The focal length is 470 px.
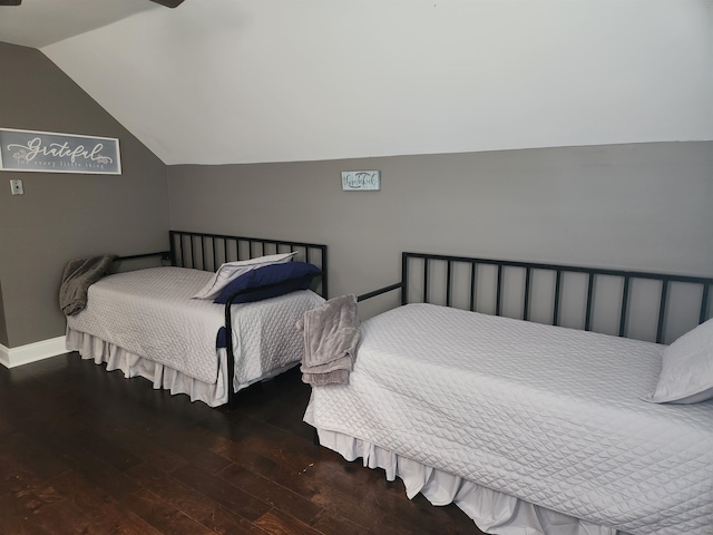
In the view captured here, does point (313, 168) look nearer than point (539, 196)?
No

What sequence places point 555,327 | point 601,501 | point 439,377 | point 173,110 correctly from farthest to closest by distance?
point 173,110 > point 555,327 > point 439,377 > point 601,501

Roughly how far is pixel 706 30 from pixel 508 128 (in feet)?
2.88

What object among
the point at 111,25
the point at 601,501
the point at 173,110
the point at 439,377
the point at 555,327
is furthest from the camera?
the point at 173,110

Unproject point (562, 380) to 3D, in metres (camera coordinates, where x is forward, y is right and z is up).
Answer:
(1.73, 0.75, -0.41)

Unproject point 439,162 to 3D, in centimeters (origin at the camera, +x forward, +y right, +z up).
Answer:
(273, 48, 61)

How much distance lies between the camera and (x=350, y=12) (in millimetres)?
2123

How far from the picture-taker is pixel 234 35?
2.51 meters

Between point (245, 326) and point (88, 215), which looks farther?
point (88, 215)

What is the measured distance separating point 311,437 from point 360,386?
519 millimetres

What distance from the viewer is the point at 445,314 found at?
8.40ft

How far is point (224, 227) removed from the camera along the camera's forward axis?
393cm

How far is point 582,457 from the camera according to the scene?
159cm

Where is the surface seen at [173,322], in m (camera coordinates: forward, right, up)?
(2.86, -1.11, -0.33)

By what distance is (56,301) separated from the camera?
3.60 m

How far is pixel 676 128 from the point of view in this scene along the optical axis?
2.02 m

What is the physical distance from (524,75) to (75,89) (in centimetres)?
324

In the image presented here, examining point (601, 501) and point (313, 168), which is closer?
point (601, 501)

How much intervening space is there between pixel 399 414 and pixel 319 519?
0.51 metres

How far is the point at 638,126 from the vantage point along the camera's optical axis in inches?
81.9

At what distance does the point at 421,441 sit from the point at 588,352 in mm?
788

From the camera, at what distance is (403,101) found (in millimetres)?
2494

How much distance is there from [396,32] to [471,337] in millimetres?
1427
